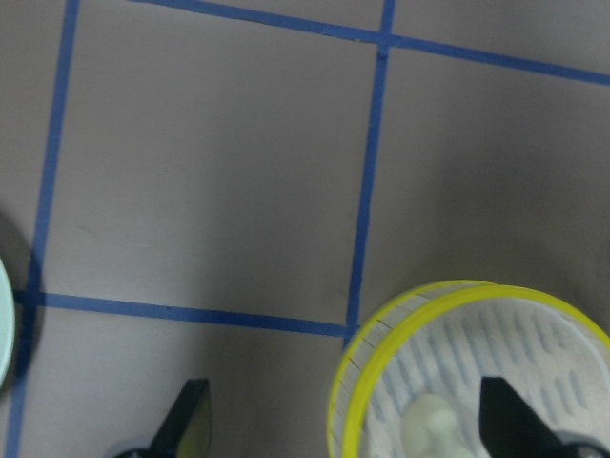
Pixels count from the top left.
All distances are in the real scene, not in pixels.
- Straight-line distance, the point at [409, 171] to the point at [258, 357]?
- Roughly 0.191 m.
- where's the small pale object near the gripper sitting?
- in the round, ribbed container
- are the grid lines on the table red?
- No, the grid lines are blue.
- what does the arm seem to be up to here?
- probably picking or placing an item
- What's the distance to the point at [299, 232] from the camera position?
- Looks like 0.349 m.
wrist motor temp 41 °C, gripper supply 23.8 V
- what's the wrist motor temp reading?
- The wrist motor is at 41 °C.
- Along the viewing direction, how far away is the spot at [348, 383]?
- 0.308 m or so.
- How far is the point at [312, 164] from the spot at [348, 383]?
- Just about 0.167 m.
